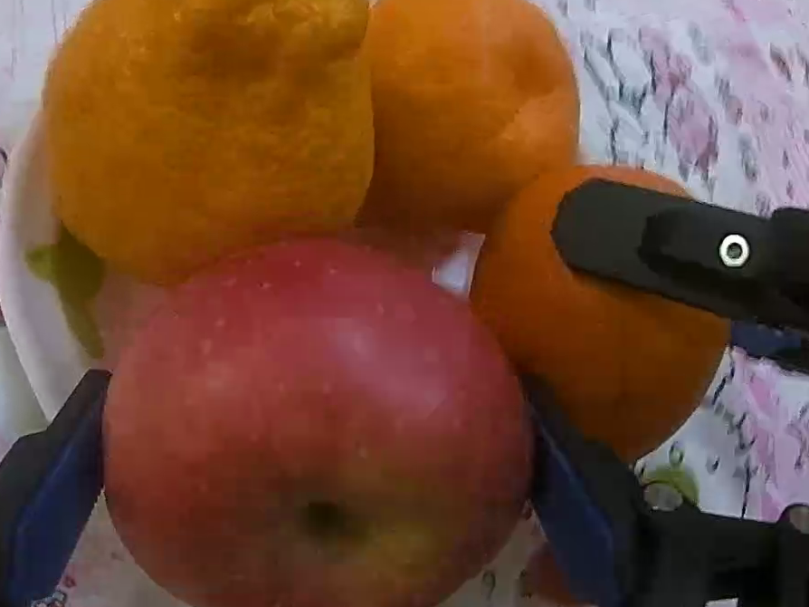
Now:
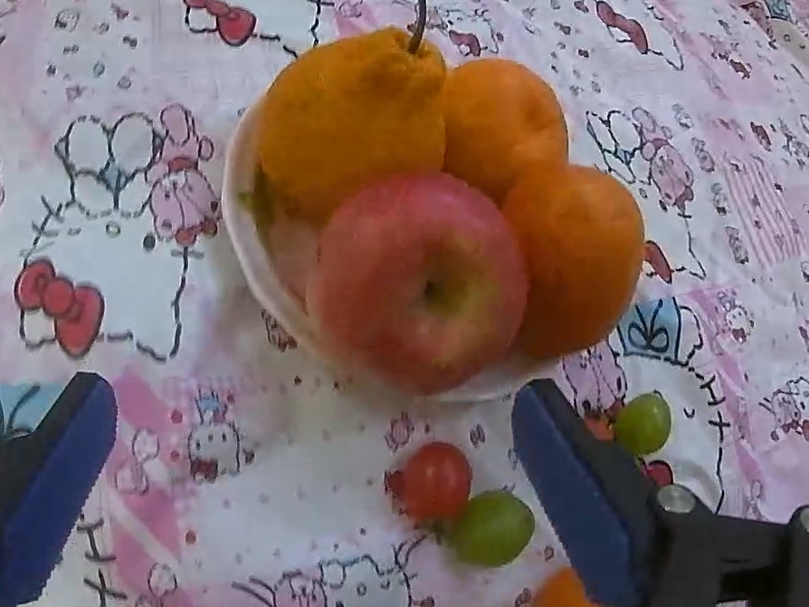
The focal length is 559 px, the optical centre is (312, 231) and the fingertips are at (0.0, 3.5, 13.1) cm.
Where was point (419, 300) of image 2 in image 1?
[300, 533]
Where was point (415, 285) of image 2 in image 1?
[289, 512]
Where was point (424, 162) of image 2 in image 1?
[331, 193]
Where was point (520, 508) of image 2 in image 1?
out of view
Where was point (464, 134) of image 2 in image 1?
[412, 114]
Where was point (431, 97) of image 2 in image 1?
[338, 61]
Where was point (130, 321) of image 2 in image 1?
out of view
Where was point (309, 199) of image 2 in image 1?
[130, 267]
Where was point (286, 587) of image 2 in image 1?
out of view
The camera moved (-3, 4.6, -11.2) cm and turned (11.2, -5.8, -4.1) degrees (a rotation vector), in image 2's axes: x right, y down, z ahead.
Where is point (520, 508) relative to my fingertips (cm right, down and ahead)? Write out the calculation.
In image 1: out of view, so can't triangulate
Estimated depth ≈ 19.7 cm
Right of the camera ≈ 8.5 cm
Down from the camera ≈ 11.3 cm
Offset = (right, down, depth) - fingertips = (8.5, 11.3, 19.7) - (0.0, 3.5, 13.1) = (8.5, 7.8, 6.6) cm
Would the fingertips close on that exact spot? no
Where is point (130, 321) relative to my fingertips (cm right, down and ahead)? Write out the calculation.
In image 1: out of view, so can't triangulate
Estimated depth ≈ 21.9 cm
Right of the camera ≈ -7.5 cm
Down from the camera ≈ 3.7 cm
Offset = (right, down, depth) - fingertips = (-7.5, 3.7, 21.9) - (0.0, 3.5, 13.1) = (-7.5, 0.2, 8.8) cm
Would the fingertips close on that exact spot? no
